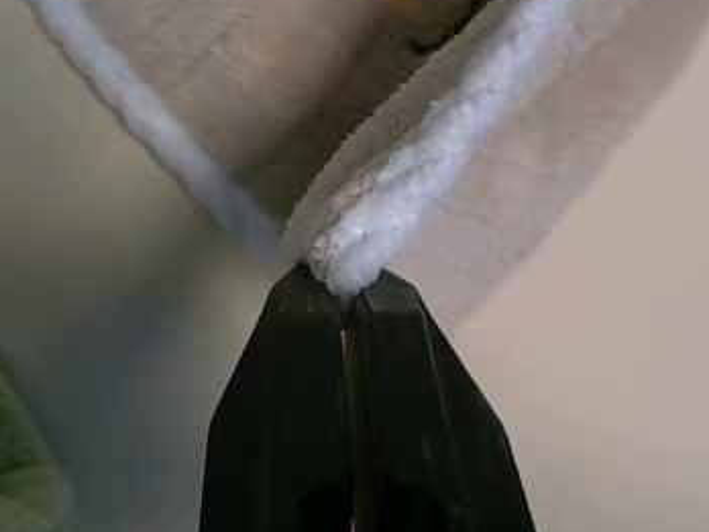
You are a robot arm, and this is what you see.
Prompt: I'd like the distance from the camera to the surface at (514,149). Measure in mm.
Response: 178 mm.

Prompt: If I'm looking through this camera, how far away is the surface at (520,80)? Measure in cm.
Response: 11.1 cm.

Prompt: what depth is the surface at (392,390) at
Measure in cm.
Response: 8.7 cm.

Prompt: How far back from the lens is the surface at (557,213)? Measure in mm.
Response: 205 mm.

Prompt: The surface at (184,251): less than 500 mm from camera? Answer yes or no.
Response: Yes.

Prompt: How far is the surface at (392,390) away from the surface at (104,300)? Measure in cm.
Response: 11.4 cm.

